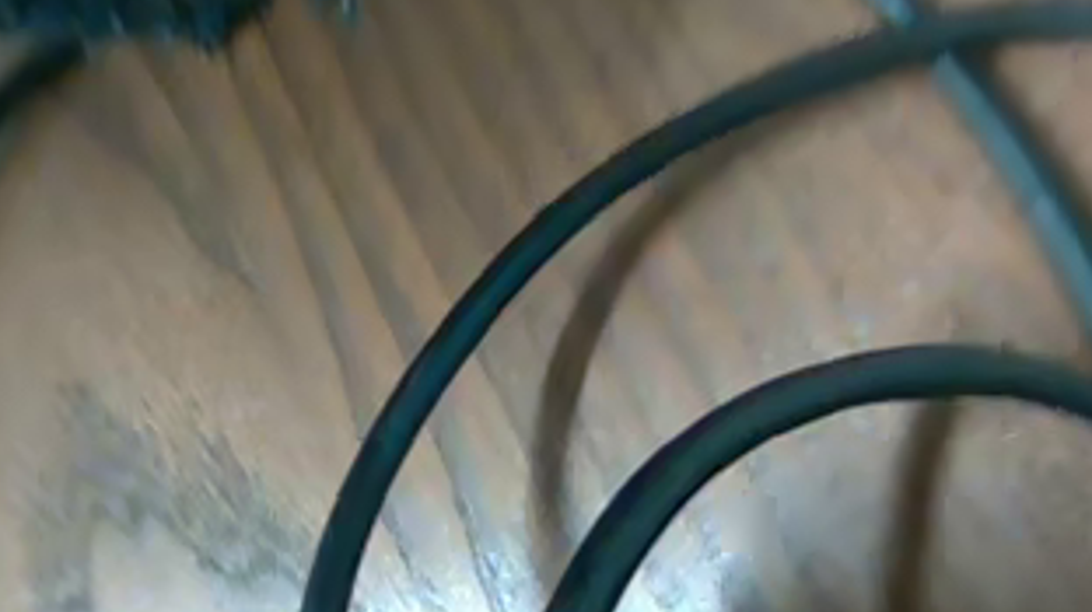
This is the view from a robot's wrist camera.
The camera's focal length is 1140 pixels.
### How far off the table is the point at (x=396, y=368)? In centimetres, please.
0.0 cm

